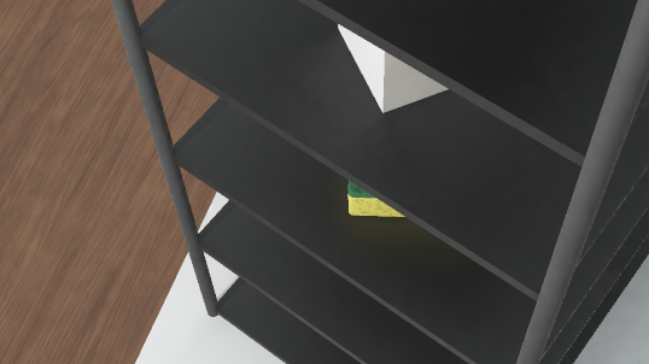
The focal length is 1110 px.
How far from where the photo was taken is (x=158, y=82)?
218.1 cm

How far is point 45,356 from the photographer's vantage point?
6.245 ft

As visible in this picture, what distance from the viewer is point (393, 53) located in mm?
466

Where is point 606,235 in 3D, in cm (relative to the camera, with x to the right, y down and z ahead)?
(17.9, 3.4, 70.7)

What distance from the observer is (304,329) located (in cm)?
96.4

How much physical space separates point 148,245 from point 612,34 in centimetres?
161.3

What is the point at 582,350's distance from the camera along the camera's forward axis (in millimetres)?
948

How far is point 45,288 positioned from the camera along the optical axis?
77.42 inches

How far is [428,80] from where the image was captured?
1.939 ft

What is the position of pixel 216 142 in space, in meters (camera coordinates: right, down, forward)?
(-0.073, -0.027, 0.751)

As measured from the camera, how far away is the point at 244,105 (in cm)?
60.7

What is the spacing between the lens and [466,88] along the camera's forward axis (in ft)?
1.48

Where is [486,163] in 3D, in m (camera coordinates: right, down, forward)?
(0.085, -0.010, 0.584)
